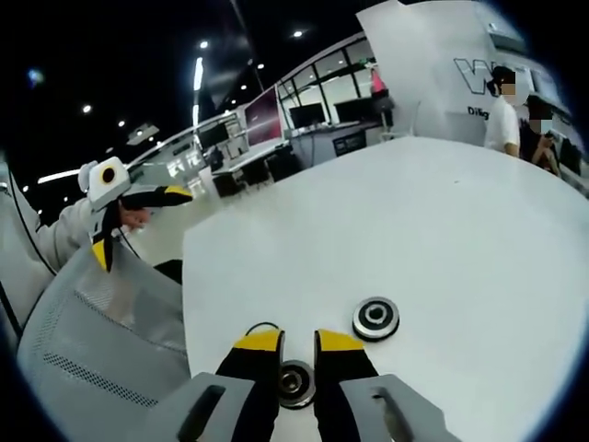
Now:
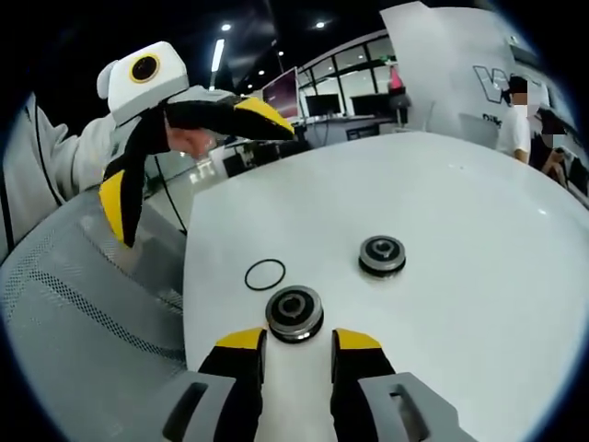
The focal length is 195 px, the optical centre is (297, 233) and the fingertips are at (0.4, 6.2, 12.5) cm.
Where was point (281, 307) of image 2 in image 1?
[281, 383]
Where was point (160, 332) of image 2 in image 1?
[167, 384]
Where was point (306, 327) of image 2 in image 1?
[305, 400]
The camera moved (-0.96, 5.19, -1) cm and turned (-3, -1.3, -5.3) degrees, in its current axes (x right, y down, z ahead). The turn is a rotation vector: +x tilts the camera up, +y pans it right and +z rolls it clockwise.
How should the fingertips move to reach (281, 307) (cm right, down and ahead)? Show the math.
Match in image 1: (281, 383)
Lens distortion: too large to triangulate
Estimated depth ~ 13.2 cm
Right of the camera ~ -1.1 cm
Down from the camera ~ 5.3 cm
From the fingertips = (right, down, depth) - fingertips = (-1.1, 5.3, 13.2) - (0.4, 6.2, 12.5) = (-1.5, -0.9, 0.7) cm
Between the fingers? maybe
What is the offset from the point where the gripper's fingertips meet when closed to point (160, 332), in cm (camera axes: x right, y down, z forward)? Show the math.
Match in image 1: (167, 384)
Lens distortion: too large to triangulate
Estimated depth ~ 16.3 cm
Right of the camera ~ -15.9 cm
Down from the camera ~ 11.5 cm
From the fingertips = (right, down, depth) - fingertips = (-15.9, 11.5, 16.3) - (0.4, 6.2, 12.5) = (-16.3, 5.3, 3.8) cm
Between the fingers? no
